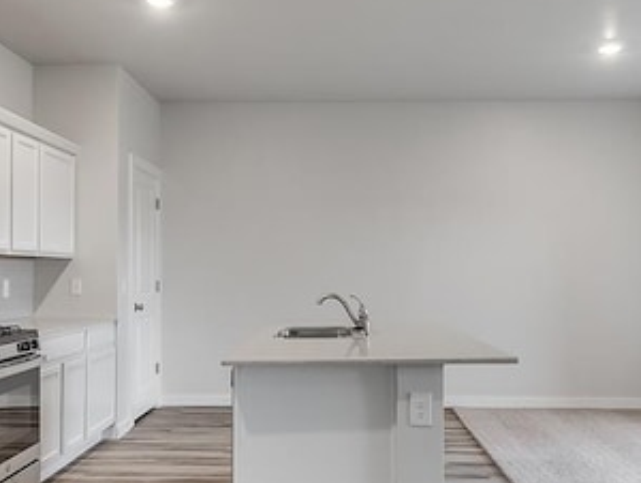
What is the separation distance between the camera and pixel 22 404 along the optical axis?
383cm

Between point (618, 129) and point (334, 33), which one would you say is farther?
point (618, 129)

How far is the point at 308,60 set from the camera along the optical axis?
550 cm

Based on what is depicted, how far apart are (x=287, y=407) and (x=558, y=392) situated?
4.42 meters

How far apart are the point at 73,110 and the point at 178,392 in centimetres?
259

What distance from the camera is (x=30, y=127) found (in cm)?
475

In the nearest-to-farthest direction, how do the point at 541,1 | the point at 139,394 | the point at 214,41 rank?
the point at 541,1
the point at 214,41
the point at 139,394

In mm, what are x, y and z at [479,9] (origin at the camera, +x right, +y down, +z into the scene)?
(901, -1311, 4400)

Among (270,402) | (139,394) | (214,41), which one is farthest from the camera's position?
(139,394)

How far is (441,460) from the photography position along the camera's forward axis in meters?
2.90

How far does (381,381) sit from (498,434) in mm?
3019

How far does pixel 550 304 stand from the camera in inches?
265

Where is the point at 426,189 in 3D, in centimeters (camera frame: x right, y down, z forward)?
(92, -46, 678)

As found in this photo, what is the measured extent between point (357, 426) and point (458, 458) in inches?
89.5

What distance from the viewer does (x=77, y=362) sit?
15.5ft

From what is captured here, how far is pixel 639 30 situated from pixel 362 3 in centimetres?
180

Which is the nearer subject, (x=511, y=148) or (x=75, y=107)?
(x=75, y=107)

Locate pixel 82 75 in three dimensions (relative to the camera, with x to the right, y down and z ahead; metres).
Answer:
(-1.71, -1.19, 5.60)

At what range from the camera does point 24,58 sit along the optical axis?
544 centimetres

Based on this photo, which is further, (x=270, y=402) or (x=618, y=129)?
(x=618, y=129)

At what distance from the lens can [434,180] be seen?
6.78m

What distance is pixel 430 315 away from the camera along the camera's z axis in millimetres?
6725

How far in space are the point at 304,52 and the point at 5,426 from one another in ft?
9.94
